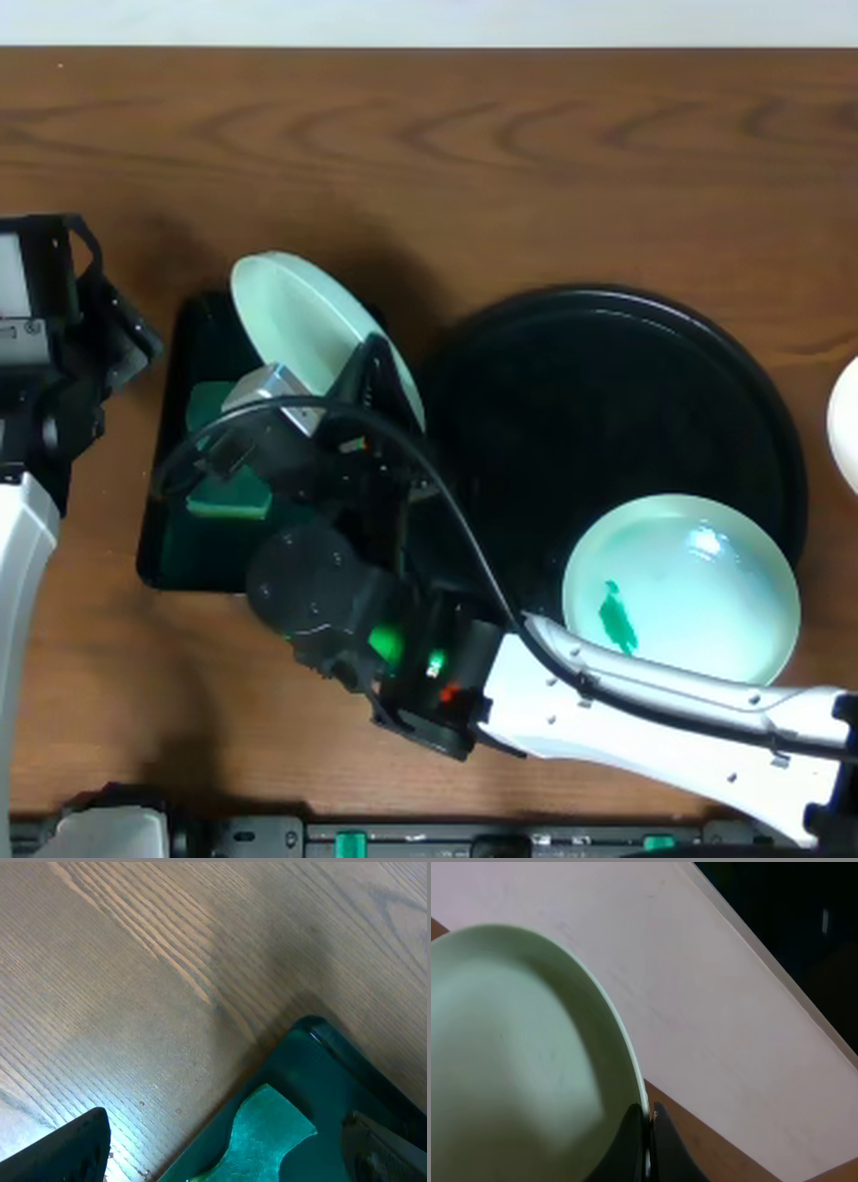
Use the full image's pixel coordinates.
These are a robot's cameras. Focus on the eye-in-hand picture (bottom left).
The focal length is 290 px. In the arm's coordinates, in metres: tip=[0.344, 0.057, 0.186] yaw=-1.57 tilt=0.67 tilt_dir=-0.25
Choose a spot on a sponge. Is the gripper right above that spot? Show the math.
Sponge: pixel (258, 1137)
Going straight down, the gripper lands at: (186, 1092)
Offset right in the picture ≈ 0.065 m
Offset up in the picture ≈ -0.039 m
Picture right, in the arm's axes = (cos(yaw), sin(yaw)) = (cos(-1.57), sin(-1.57)) = (0.001, -1.000)
Picture up, in the arm's axes = (-sin(yaw), cos(yaw)) = (1.000, 0.001)
Move = offset right × picture right + offset up × picture up = 0.065 × (0.001, -1.000) + (-0.039) × (1.000, 0.001) = (-0.039, -0.065) m
Target = tip + move = (0.344, 0.057) + (-0.039, -0.065) = (0.305, -0.008) m
Length of the move = √((-0.039)² + (-0.065)²) = 0.076 m
Lined up (within 0.02 m)? 0.076 ≥ 0.02, so no
